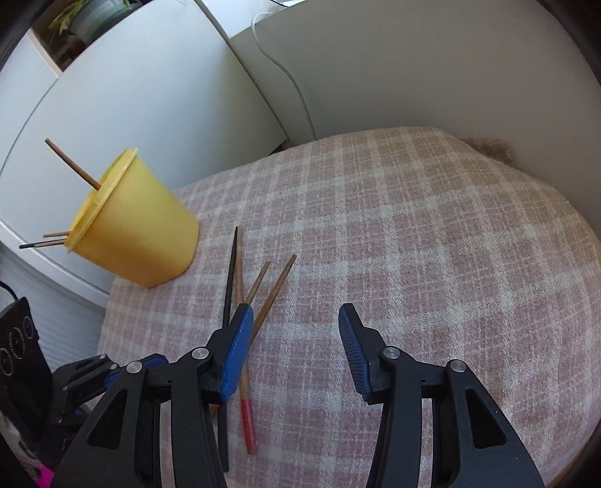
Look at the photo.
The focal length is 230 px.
camera proximity pixel (348, 56) vs pixel (219, 325)	pixel (219, 325)
Euclidean distance pixel (249, 185) to pixel (136, 95)	0.33 m
viewer distance to pixel (291, 178)	0.26 m
camera range to pixel (412, 227)	0.17 m
